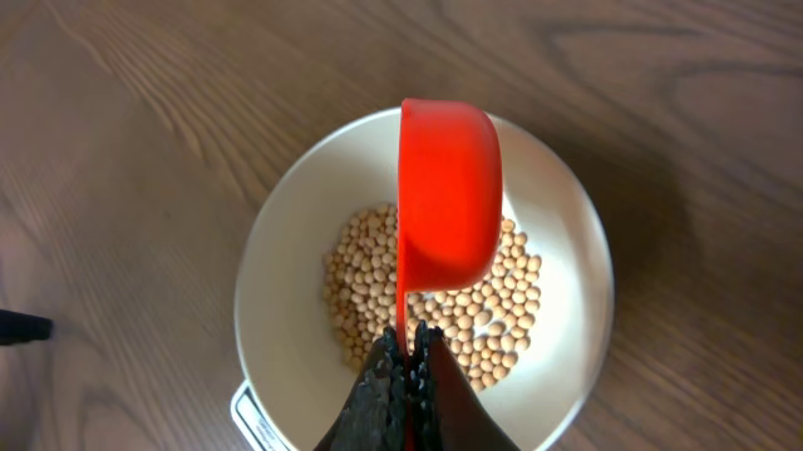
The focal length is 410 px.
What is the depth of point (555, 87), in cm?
29.0
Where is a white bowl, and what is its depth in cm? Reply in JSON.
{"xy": [339, 181], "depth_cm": 22.5}
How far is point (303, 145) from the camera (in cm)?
35.0
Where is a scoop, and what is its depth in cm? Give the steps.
Location: (449, 158)
Endpoints: (398, 224), (499, 225)
Size in the image = √((499 − 398)² + (225 − 224)²) = 101 px
Physical size ≈ 2.6 cm
Distance = focal length × physical size ÷ size in the image = 410 × 2.6 ÷ 101 = 10.6 cm
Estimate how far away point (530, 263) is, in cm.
21.3
